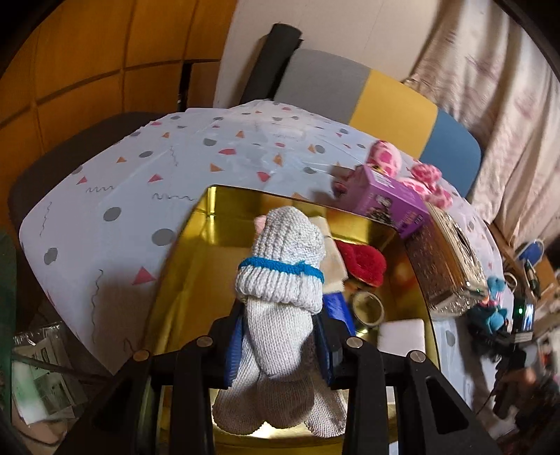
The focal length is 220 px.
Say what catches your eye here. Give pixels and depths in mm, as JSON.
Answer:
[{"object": "open gold box", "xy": [196, 265], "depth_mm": 230}, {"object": "white block", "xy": [402, 336], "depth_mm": 191}, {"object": "chair", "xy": [385, 98], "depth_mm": 714}, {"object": "purple carton", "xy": [389, 199], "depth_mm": 260}]

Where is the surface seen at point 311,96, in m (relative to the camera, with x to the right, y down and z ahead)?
(0.154, -0.679, 0.807)

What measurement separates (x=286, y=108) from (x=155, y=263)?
0.793 meters

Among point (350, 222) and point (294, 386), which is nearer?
point (294, 386)

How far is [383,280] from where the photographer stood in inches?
11.14

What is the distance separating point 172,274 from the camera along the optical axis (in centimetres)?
17.6

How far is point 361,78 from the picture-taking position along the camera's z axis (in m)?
0.703

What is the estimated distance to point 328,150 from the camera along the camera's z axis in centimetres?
52.8

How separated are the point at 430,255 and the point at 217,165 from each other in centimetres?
38.9

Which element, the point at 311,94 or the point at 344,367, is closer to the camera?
the point at 344,367

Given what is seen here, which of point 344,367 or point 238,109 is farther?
point 238,109

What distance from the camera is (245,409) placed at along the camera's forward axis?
70 mm

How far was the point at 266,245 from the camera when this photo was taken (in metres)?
0.102

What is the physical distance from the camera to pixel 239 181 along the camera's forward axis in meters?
0.353

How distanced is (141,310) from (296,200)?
0.736 feet

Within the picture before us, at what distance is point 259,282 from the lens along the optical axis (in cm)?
9.1

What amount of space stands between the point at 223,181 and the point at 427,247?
34.3 centimetres

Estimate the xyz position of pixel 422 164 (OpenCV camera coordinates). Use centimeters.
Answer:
(29.7, -16.5, 34.6)
